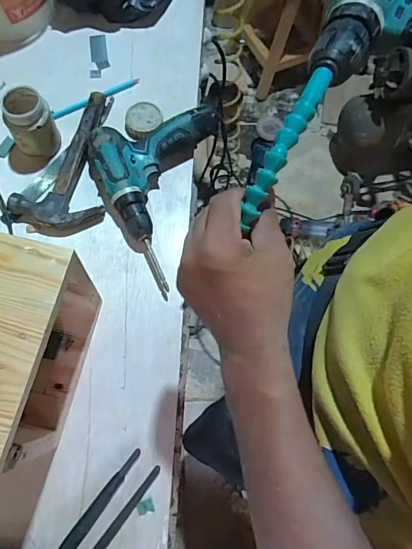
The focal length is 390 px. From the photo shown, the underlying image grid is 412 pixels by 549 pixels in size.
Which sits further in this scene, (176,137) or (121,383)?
(176,137)

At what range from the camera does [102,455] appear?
1.540 feet

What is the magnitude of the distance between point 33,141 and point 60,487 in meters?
0.467

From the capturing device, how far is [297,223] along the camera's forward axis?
1396mm

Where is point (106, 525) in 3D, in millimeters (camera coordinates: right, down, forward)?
(-117, 286, 444)

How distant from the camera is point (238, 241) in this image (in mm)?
259

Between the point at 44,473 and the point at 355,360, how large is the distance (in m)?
0.400

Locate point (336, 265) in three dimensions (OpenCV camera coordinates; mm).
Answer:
(111, -9, 355)

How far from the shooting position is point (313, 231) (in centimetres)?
138.6

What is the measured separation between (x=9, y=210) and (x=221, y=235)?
1.356 ft

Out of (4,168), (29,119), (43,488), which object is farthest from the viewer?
(4,168)

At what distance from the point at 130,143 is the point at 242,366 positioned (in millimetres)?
416

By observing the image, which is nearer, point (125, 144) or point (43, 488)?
point (43, 488)

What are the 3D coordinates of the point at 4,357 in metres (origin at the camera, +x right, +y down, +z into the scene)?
(-0.167, 0.068, 0.307)

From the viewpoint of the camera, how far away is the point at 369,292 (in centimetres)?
29.2

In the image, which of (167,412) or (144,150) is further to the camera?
(144,150)

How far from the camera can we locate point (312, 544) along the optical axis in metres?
0.231

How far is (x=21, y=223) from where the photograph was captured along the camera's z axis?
0.551m

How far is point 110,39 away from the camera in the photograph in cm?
67.3

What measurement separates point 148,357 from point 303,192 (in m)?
1.171

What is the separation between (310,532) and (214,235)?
0.182 m

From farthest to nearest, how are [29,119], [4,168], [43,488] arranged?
[4,168] > [29,119] > [43,488]

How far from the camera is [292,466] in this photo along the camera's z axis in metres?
0.241
